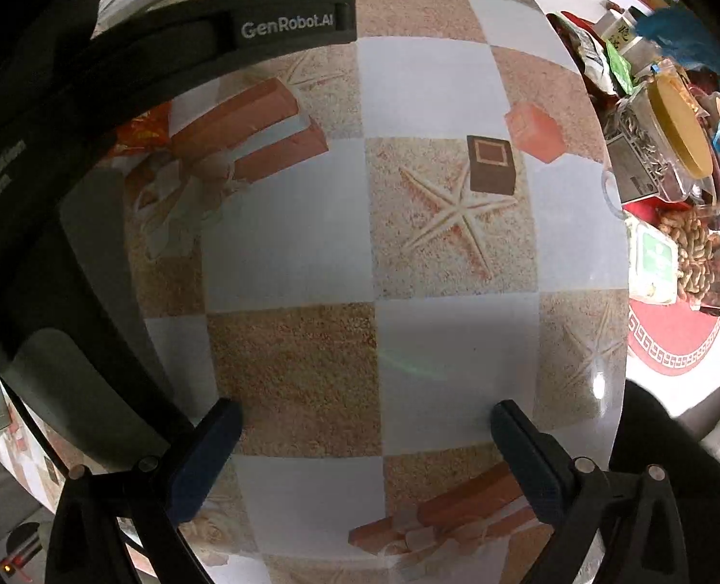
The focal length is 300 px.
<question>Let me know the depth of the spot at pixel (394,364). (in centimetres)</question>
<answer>11.9 cm</answer>
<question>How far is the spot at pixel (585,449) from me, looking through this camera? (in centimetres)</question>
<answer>11.6 cm</answer>
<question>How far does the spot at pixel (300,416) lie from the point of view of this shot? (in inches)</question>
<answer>4.8 in</answer>
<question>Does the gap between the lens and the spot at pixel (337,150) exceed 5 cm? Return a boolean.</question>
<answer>True</answer>
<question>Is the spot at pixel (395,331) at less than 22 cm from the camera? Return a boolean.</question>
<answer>True</answer>
